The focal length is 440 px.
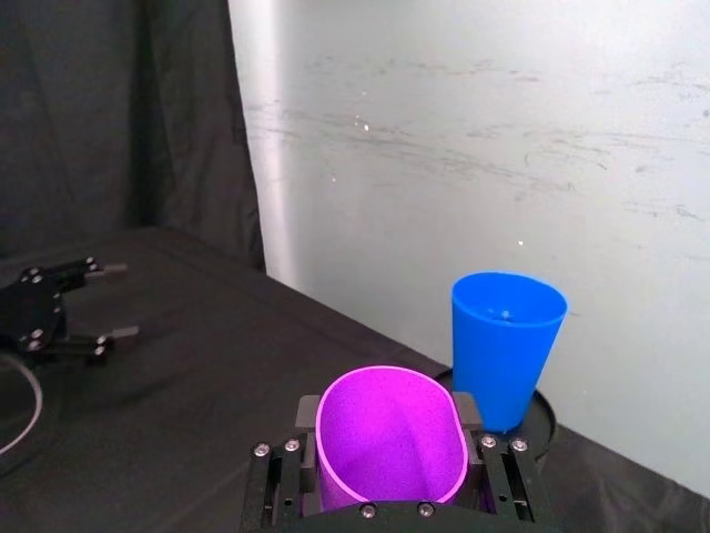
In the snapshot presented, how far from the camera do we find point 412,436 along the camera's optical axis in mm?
166

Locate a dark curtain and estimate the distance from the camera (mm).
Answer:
[112, 111], 742 mm

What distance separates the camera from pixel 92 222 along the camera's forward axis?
2.574 feet

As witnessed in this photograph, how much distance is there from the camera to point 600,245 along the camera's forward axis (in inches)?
23.89

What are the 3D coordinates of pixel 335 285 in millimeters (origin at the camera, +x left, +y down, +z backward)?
(44, 44, -1038)

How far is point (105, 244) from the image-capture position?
0.758 metres

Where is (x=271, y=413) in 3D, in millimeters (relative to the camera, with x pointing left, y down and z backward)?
(77, 136, -405)

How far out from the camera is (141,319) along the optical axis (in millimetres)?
547

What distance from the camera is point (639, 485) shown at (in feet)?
1.110

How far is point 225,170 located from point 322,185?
0.684 feet

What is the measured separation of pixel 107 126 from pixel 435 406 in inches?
31.38

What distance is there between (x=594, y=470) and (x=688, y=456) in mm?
406

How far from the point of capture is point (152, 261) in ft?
2.305

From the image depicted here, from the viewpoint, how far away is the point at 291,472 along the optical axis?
12.9cm

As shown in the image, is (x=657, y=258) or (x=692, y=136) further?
(x=657, y=258)

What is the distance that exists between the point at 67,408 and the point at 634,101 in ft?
2.320

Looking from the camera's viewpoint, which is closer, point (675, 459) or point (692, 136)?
point (692, 136)

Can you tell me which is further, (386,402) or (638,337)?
(638,337)
